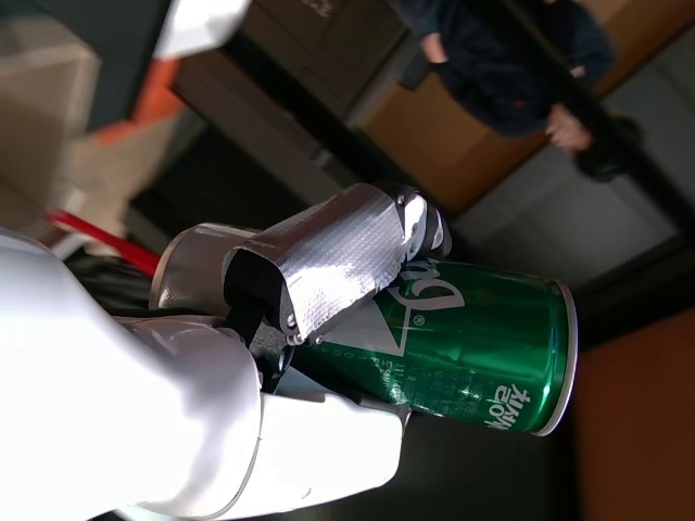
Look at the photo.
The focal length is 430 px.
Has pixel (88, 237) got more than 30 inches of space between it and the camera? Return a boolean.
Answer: True
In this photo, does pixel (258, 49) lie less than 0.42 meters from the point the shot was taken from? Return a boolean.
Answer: False
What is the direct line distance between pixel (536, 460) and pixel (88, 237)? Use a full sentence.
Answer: In the real scene, pixel (536, 460) and pixel (88, 237) are separated by 2548 millimeters, point to point.
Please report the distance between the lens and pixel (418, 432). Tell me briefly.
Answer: The distance from the camera to pixel (418, 432) is 2659 millimeters.
